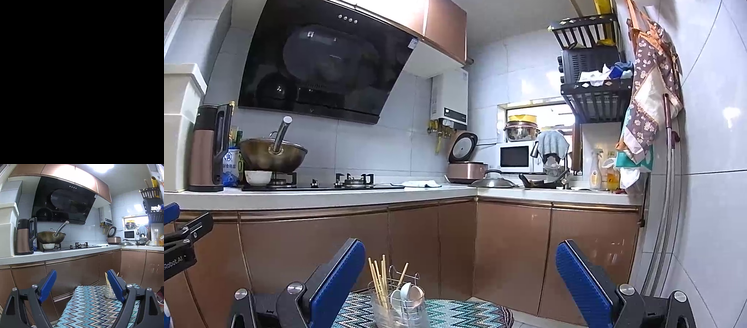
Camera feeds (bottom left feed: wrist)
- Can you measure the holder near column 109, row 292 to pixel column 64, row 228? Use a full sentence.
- The distance separating the holder near column 109, row 292 and pixel column 64, row 228 is roughly 1061 mm.
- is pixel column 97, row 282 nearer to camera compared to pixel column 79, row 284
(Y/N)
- N
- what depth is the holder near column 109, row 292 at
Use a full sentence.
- The scene depth at the holder near column 109, row 292 is 450 mm.
